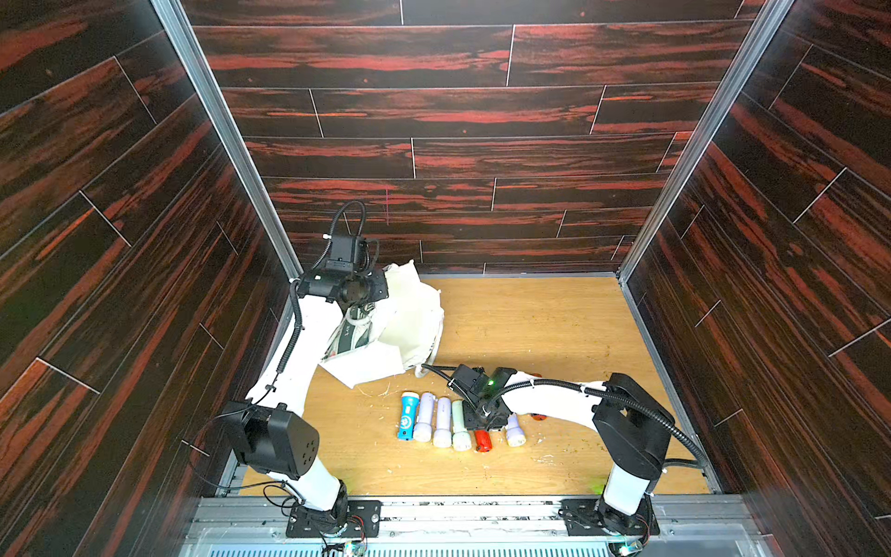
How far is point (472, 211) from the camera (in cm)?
101.6
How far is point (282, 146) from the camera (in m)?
0.883
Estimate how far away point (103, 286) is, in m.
0.552
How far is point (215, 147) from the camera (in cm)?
83.4
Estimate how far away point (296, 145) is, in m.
0.882
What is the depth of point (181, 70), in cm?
72.8
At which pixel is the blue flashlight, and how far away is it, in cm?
(409, 404), 88.4 cm
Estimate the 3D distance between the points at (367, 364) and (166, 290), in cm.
42.3
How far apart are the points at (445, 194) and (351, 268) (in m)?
0.491
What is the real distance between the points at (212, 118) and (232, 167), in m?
0.121
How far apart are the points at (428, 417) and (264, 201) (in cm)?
77.1
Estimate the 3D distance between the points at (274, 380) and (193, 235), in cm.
51.1
